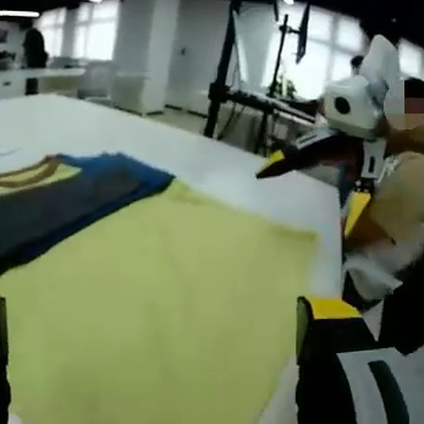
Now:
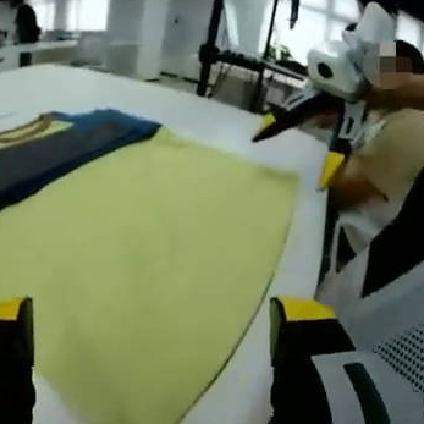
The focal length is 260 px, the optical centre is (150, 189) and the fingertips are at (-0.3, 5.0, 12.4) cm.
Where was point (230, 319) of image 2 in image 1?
[250, 392]
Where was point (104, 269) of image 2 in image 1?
[120, 349]
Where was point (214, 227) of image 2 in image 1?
[233, 301]
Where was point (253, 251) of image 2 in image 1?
[273, 324]
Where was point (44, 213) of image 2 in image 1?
[53, 281]
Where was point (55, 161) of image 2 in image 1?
[63, 218]
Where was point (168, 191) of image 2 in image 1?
[184, 258]
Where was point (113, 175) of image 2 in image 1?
[125, 236]
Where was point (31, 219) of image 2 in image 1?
[39, 284]
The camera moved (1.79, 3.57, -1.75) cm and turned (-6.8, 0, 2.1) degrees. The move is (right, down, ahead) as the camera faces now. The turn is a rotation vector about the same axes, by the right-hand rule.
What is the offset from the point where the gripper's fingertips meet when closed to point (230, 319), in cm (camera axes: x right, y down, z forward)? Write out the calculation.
Match in image 1: (250, 392)
Lens distortion: too large to triangulate
Estimated depth ≈ 16.4 cm
Right of the camera ≈ 5.8 cm
Down from the camera ≈ 9.3 cm
Offset = (right, down, depth) − fingertips = (5.8, 9.3, 16.4) − (-0.3, 5.0, 12.4) = (6.1, 4.3, 4.0) cm
Would closing now pinch that exact spot? no
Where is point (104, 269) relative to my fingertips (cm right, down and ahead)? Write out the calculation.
Match in image 1: (120, 349)
Lens distortion: too large to triangulate
Estimated depth ≈ 19.1 cm
Right of the camera ≈ -3.5 cm
Down from the camera ≈ 6.1 cm
Offset = (right, down, depth) − fingertips = (-3.5, 6.1, 19.1) − (-0.3, 5.0, 12.4) = (-3.2, 1.1, 6.7) cm
Would closing now pinch that exact spot? no
